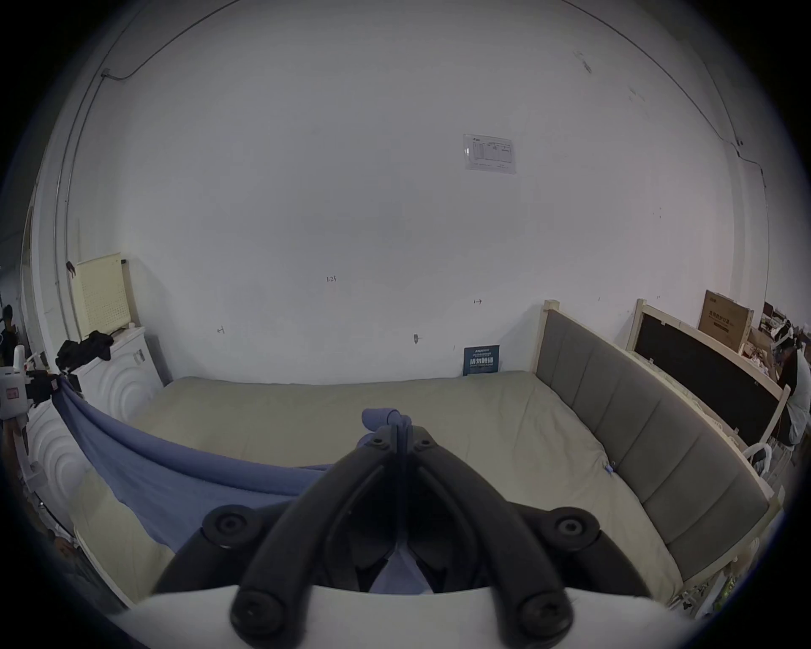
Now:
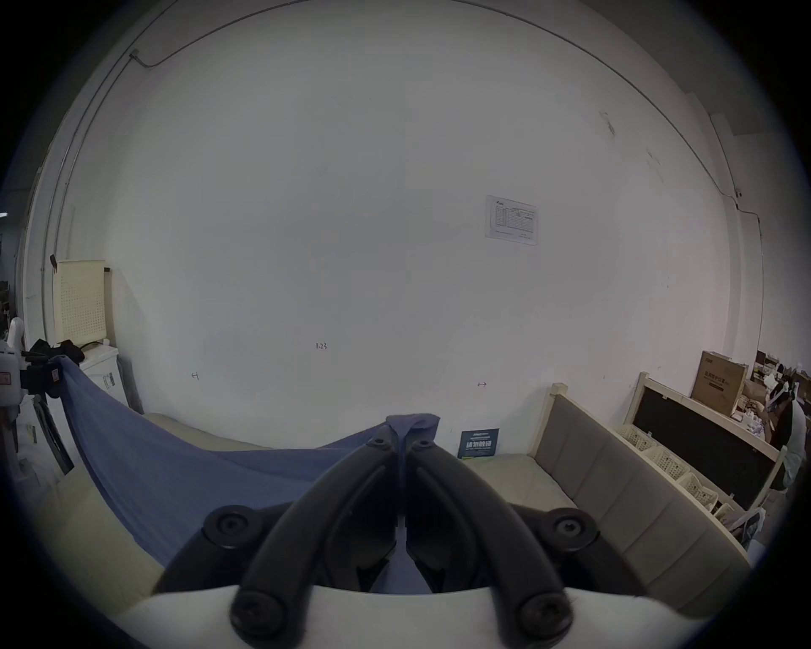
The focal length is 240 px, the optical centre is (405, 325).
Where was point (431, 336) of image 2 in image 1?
[426, 259]
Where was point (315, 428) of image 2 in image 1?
[332, 356]
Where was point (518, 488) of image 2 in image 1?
[520, 397]
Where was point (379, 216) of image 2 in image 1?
[369, 162]
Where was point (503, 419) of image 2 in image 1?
[502, 336]
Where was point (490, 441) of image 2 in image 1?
[492, 357]
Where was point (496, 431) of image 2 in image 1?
[496, 348]
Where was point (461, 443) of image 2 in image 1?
[465, 360]
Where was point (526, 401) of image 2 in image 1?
[522, 318]
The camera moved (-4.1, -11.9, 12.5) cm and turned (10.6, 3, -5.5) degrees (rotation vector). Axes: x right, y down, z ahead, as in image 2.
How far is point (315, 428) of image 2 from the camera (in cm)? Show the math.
In image 1: (332, 356)
Lens distortion: too large to triangulate
Estimated depth ≈ 87.0 cm
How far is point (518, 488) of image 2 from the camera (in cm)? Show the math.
In image 1: (520, 397)
Lens distortion: too large to triangulate
Estimated depth ≈ 69.1 cm
